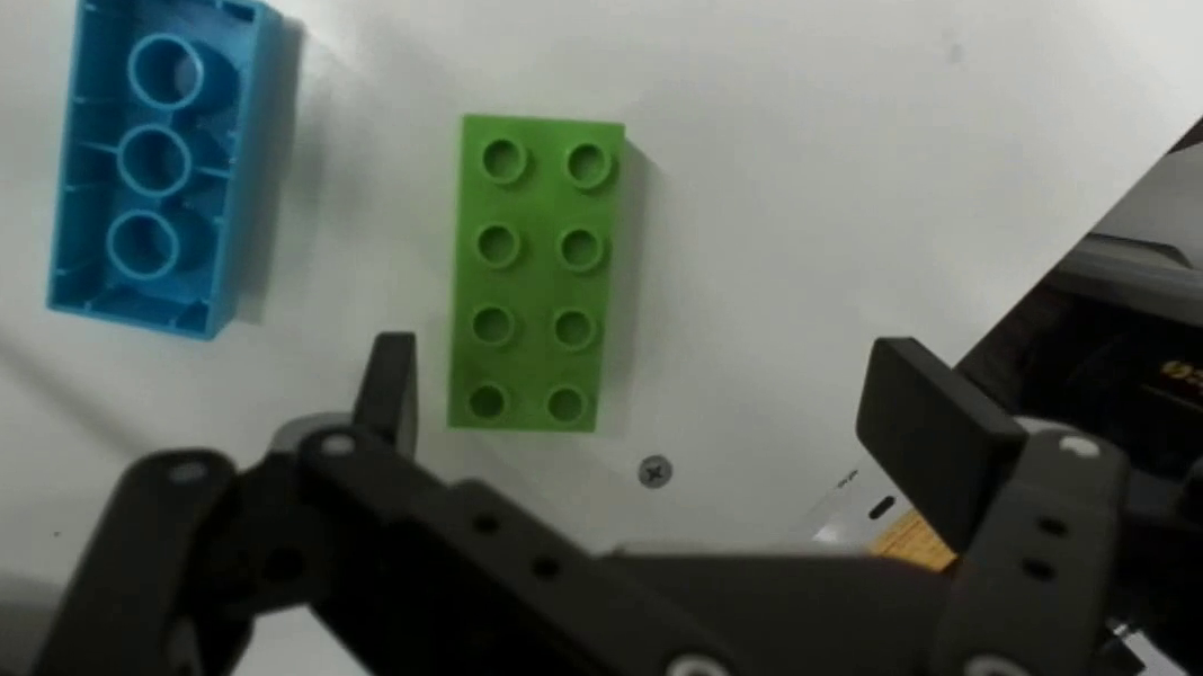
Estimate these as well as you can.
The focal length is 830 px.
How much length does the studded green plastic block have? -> 2.5 in.
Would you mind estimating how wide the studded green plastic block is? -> 1.3 in.
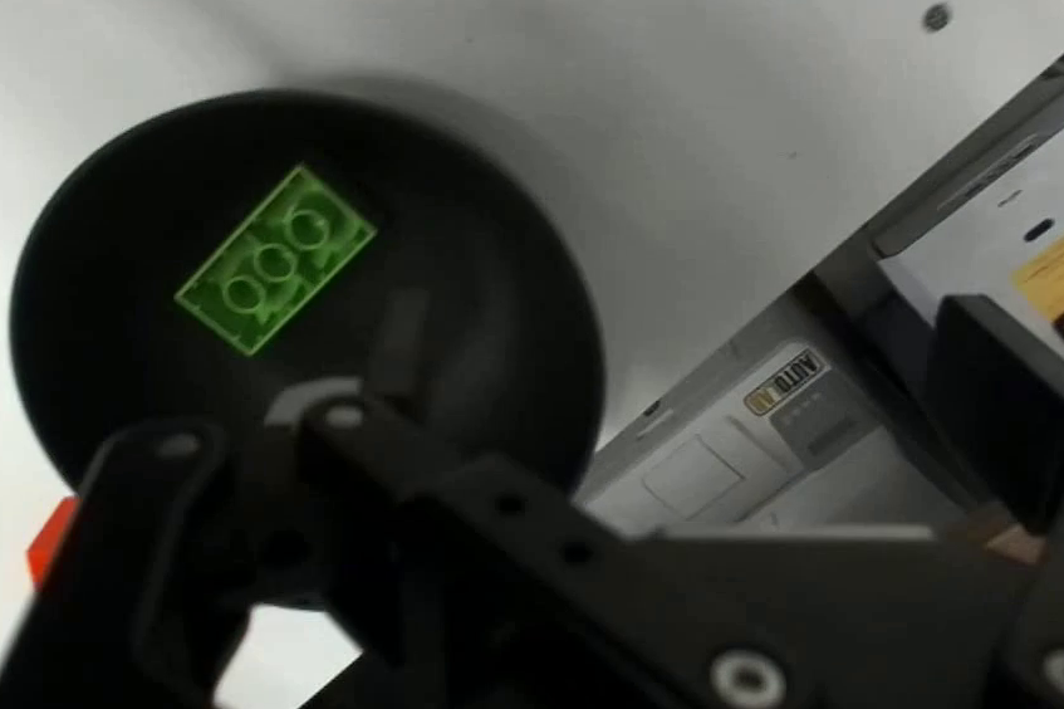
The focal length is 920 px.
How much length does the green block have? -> 2.3 in.
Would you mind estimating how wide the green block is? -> 1.3 in.
